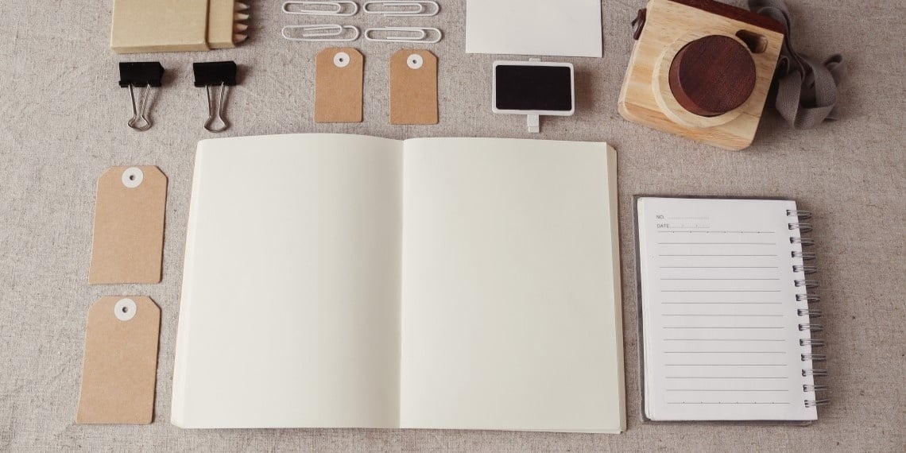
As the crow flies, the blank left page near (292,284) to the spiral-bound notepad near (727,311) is 11.5 inches.
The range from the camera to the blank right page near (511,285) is 18.0 inches.
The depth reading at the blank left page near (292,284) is 17.5 inches.
